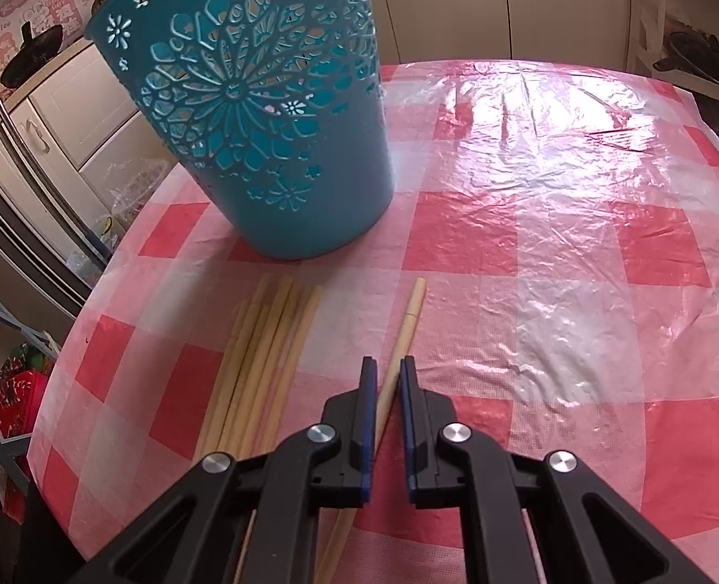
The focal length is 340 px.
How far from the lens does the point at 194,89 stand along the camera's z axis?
0.303 ft

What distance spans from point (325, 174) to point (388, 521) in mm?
139

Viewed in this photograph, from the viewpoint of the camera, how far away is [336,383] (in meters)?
0.14

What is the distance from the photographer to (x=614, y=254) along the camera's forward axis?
0.13 m

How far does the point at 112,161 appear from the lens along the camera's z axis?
0.83 metres

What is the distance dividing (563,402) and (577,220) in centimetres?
9.6

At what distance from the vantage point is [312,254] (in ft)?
0.58

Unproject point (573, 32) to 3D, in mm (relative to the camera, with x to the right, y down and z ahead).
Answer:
(582, -737, 591)

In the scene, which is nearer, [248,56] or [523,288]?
[248,56]

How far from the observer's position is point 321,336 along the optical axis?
15.0cm

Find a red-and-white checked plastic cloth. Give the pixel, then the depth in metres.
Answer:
(581, 247), 0.136 metres

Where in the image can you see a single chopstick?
(401,342)

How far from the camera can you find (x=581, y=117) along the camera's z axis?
188 millimetres

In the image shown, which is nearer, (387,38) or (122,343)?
(122,343)

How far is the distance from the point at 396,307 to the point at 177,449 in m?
0.13

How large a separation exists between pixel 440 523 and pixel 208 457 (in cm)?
7.8

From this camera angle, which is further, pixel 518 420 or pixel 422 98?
pixel 422 98

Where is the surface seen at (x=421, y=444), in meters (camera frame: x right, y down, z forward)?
(0.015, 0.037, 0.076)

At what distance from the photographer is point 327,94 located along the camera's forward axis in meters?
0.11
